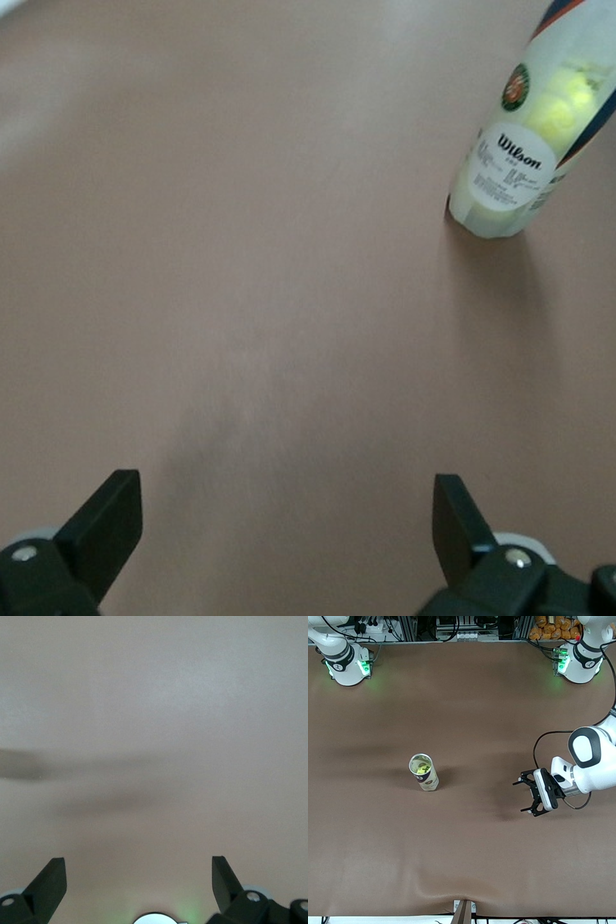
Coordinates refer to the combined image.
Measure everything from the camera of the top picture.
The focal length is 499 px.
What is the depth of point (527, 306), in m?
0.390
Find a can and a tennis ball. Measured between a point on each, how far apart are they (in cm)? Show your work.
Can: at (519, 168), depth: about 35.7 cm
Tennis ball: at (560, 103), depth: about 31.6 cm
Offset across the image: about 3.2 cm
Depth offset = 35.7 - 31.6 = 4.1 cm
Straight-line distance = sqrt(offset across the image^2 + depth offset^2) = sqrt(3.2^2 + 4.1^2) = 5.2 cm
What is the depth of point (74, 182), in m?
0.365
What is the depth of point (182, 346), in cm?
31.0
